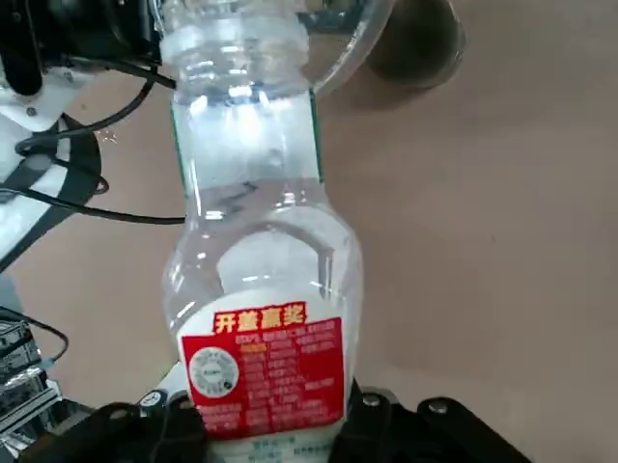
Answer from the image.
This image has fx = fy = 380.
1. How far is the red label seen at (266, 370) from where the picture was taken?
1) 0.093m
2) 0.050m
1)
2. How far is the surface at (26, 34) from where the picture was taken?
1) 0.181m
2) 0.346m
1)
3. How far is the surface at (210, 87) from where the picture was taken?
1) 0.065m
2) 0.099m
2)
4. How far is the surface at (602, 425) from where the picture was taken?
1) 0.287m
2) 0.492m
2)
